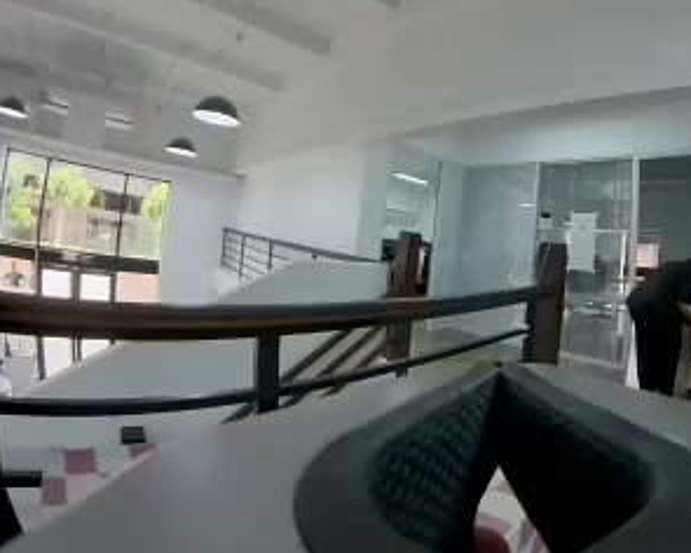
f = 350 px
Distance of the surface at (380,15) from the lens? No need to be exact. Approximately 3.3 m.
Find the difference in distance from the camera, the surface at (556,160) versus the surface at (361,373). No need to be exact. Around 2.2 m deeper.
depth of the surface at (364,270)
No need to be exact. 3.0 m or so.
Out of the surface at (312,125) and the surface at (553,301), which one is the farther away? The surface at (312,125) is farther.
